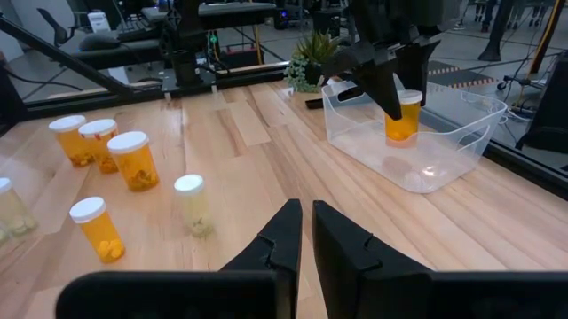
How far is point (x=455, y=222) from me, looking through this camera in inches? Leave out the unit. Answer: 11.6
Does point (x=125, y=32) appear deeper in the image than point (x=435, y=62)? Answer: no
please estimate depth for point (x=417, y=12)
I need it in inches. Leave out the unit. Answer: 11.8
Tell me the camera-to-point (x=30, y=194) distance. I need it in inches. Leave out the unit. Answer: 15.0
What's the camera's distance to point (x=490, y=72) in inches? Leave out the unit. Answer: 134.7
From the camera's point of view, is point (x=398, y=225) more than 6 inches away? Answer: yes
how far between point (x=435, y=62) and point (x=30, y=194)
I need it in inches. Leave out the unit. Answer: 166.8
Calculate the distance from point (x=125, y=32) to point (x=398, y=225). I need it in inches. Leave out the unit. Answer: 46.1
